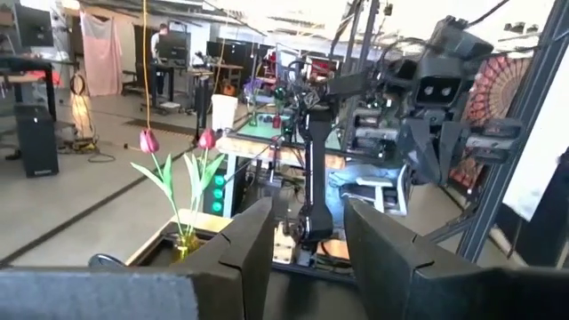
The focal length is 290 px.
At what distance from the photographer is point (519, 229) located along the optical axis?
2.456 metres

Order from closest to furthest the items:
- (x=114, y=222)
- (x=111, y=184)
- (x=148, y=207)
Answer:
(x=114, y=222), (x=148, y=207), (x=111, y=184)

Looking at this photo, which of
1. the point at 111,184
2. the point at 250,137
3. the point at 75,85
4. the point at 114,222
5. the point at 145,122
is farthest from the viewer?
the point at 145,122

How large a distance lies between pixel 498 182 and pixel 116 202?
9.286 ft

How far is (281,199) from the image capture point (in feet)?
8.614

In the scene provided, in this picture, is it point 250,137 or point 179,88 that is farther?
point 179,88

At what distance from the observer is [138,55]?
527.1 centimetres

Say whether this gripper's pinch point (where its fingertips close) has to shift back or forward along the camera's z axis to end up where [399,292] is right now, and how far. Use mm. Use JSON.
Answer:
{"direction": "back", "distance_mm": 43}

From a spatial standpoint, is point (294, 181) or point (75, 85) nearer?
point (294, 181)

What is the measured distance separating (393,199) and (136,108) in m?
5.346

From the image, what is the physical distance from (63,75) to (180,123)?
5.979ft

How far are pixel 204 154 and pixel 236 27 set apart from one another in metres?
4.943

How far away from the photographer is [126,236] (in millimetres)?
2159

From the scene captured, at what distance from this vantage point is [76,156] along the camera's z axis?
3.379 m

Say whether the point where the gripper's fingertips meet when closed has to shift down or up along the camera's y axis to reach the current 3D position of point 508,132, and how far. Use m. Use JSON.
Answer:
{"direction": "up", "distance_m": 0.054}

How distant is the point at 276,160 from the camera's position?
1.757 metres

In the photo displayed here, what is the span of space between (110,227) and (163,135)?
8.528 ft

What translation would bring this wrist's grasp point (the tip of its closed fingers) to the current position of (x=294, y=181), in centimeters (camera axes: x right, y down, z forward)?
(7.3, 17.3, 278.8)

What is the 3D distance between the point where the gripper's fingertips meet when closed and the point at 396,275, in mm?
45

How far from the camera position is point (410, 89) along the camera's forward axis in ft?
1.116

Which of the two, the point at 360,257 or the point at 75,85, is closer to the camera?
the point at 360,257

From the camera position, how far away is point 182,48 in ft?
16.762

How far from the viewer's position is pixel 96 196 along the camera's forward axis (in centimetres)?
262.0

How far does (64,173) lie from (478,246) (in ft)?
11.753

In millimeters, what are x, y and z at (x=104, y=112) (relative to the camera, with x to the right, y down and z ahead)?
(-3244, -895, 5094)

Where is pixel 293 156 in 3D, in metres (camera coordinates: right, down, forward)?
(0.045, -0.035, 1.763)

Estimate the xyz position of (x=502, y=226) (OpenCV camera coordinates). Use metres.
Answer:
(2.046, 0.601, 2.695)
